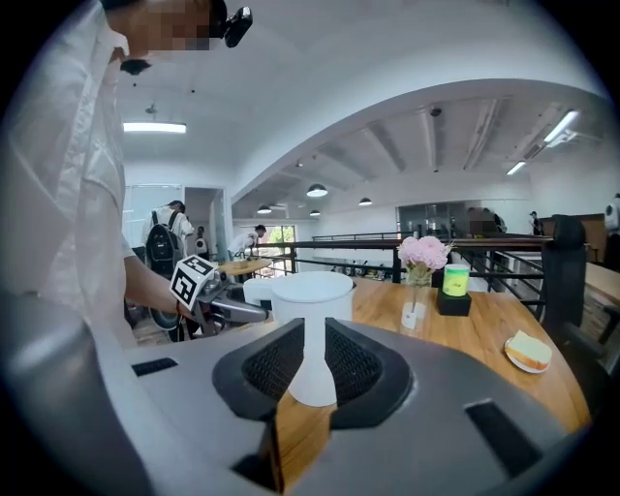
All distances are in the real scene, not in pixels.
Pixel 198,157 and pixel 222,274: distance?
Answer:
3.73m.
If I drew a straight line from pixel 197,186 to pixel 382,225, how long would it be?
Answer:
6.52m.
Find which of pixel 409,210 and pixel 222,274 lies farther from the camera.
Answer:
Pixel 409,210.
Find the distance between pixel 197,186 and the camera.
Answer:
2.52m.
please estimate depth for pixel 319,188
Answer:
3.47m.
